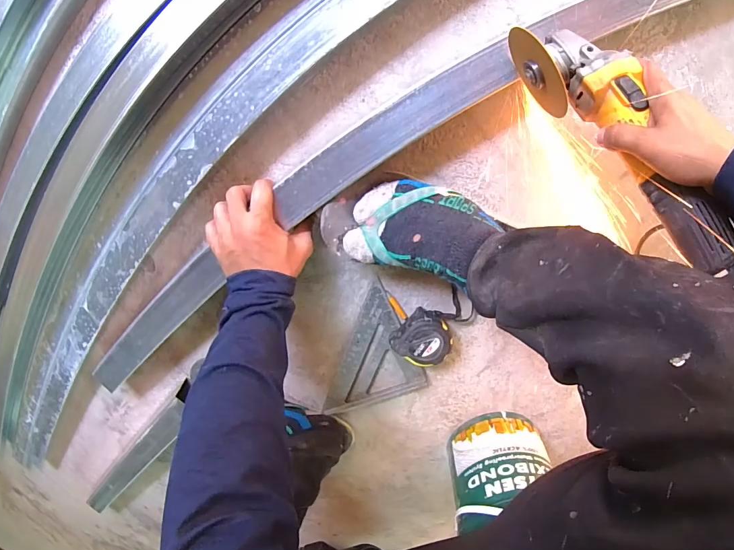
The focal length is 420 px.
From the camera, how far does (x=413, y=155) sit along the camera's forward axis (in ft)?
1.545

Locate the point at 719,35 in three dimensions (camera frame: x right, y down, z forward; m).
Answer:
(0.453, -0.351, 0.345)

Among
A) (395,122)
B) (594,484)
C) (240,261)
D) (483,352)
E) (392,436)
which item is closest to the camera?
(594,484)

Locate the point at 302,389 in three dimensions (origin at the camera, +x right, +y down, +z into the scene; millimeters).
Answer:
(-104, 174, 624)

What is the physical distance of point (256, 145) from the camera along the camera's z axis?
475 mm

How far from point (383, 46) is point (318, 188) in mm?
174

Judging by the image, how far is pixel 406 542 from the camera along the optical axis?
81.1 cm

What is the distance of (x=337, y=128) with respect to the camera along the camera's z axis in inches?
18.18

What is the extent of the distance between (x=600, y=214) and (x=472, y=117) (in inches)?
7.67

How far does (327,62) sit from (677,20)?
0.450 m

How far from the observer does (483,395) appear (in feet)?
2.018

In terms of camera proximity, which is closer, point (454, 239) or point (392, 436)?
point (454, 239)

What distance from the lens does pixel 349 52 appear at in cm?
42.0

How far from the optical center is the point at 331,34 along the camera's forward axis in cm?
37.0

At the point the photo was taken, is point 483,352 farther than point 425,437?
No

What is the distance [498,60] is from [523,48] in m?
0.047

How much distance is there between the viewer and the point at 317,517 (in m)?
0.768

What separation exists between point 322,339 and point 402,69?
371 mm

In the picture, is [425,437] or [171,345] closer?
[171,345]

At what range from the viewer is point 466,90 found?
388 millimetres

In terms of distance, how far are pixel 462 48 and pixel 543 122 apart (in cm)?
12.7

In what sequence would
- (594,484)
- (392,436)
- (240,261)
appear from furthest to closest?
(392,436) > (240,261) > (594,484)

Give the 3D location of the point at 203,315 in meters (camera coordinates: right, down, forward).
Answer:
(-0.242, 0.056, 0.574)
